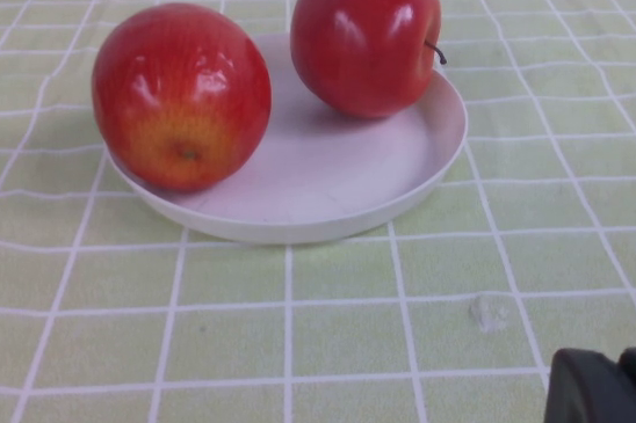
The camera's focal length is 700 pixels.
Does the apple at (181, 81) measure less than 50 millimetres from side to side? No.
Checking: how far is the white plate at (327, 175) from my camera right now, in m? 0.362 metres.
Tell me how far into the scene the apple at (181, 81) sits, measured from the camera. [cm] 29.6 centimetres.
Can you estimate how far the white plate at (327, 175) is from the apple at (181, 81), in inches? 3.7 inches.
